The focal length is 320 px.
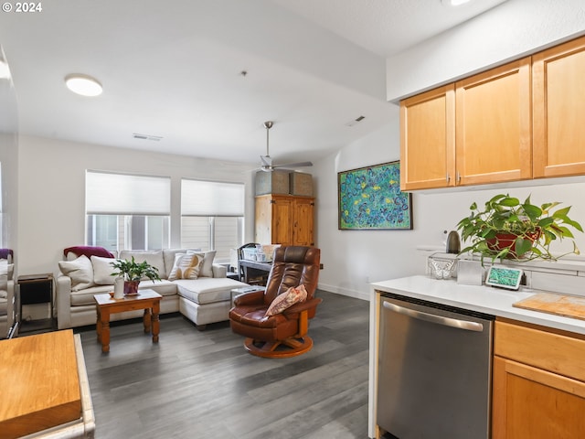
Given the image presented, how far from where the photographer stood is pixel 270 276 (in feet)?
12.7

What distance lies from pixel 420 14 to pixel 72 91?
3477 millimetres

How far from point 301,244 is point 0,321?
5.46 meters

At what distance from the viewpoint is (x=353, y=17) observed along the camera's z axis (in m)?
2.32

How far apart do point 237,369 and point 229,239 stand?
362 centimetres

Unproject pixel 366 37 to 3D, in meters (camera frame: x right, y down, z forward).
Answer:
(0.58, -1.44, 2.50)

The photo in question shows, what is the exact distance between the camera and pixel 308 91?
3934 mm

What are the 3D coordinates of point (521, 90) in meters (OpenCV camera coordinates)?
(1.31, -0.74, 1.80)

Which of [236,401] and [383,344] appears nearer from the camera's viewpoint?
[383,344]

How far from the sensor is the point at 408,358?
5.77 ft

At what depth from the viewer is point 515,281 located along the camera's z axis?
1.79 meters

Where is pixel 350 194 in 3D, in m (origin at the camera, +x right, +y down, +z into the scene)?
(1.10, -0.48, 5.97)

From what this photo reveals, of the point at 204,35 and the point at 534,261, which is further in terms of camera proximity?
the point at 204,35

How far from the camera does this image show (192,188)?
19.2ft

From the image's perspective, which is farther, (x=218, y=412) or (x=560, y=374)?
(x=218, y=412)

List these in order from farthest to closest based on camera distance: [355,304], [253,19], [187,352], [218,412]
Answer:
[355,304] → [187,352] → [253,19] → [218,412]

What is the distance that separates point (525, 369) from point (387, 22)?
226 cm

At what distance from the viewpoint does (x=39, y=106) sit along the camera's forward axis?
3664 millimetres

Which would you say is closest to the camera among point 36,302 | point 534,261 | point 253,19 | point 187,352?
point 534,261

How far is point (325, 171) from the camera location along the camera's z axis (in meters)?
6.55

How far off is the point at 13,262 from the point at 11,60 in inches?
95.3

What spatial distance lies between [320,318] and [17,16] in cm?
436

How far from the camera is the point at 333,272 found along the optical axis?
6.37m
